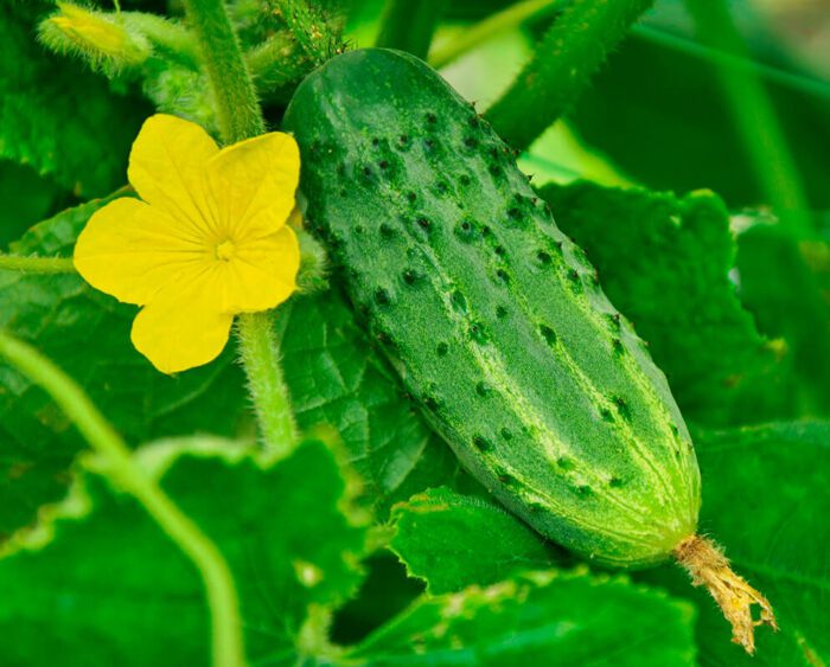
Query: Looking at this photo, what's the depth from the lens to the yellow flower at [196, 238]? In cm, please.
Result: 29.9 centimetres
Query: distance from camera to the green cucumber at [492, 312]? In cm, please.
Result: 29.8 centimetres
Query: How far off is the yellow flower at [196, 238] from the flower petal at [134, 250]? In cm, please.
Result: 1.1 centimetres
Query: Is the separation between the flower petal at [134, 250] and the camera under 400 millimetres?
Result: yes
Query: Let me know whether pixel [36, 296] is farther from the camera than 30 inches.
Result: no
